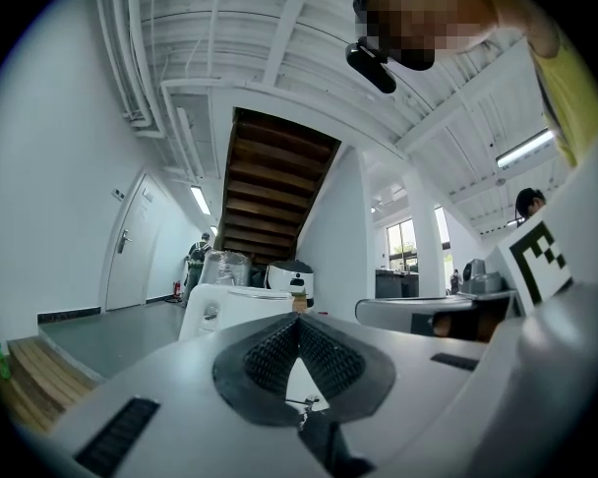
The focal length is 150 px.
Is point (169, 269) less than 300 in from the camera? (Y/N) Y
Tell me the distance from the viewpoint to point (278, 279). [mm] Approx. 1609 mm
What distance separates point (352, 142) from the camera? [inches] Approx. 57.9 in
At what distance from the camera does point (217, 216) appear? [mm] Approx. 4075 mm
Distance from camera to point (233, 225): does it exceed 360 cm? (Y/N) N
